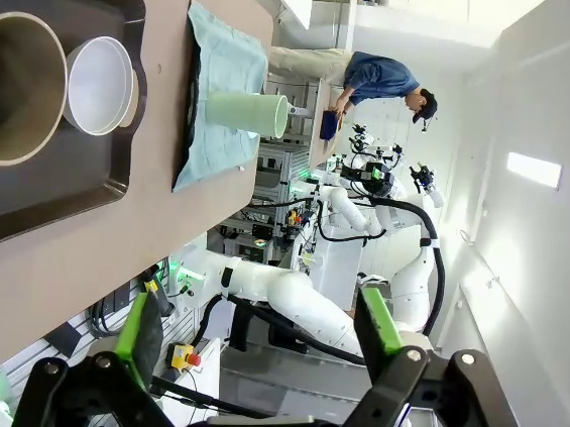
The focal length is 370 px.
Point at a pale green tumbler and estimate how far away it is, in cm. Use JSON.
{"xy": [257, 113], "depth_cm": 69.5}
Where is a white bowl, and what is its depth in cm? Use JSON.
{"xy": [101, 73], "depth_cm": 39.8}
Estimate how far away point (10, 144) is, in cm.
19.2
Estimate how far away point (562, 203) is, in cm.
237.4
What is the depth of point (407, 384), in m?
0.083
